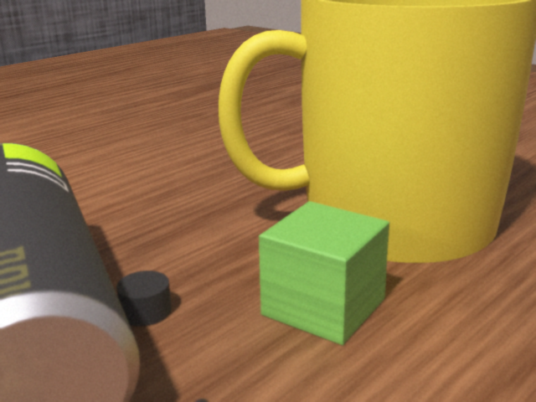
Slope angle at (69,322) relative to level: 90°
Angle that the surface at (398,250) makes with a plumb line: 5°
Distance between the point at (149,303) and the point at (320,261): 65 mm
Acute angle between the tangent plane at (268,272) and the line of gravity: 0°
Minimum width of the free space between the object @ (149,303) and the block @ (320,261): 34 mm
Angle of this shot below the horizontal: 24°
